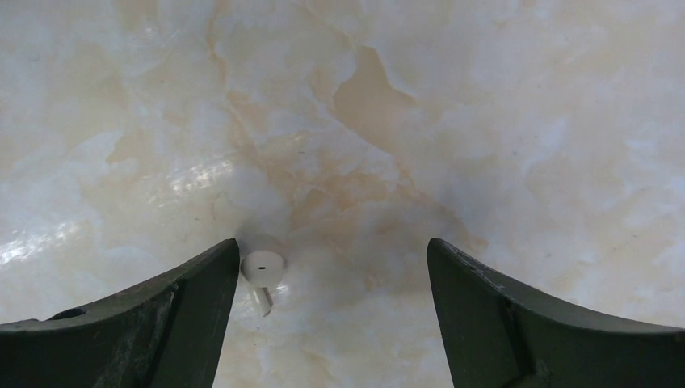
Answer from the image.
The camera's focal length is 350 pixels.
[INFO] proximity winner the point at <401, 252> vs the point at <436, 254>: the point at <436, 254>
[INFO] true distance the point at <510, 149> to the point at <408, 48>: 6.0 centimeters
[INFO] camera-to-point at <408, 48> distance: 13.8 centimeters
[INFO] viewer distance to the point at <386, 31>: 13.6 centimeters
[INFO] Euclidean the point at <151, 162>–the point at <436, 254>: 12.0 centimeters
[INFO] the point at <434, 199> observed depth: 15.2 centimeters
[INFO] the point at <510, 149> distance from viewpoint: 14.8 centimeters
[INFO] Euclidean distance the point at <386, 31> to the point at <434, 199>: 7.1 centimeters
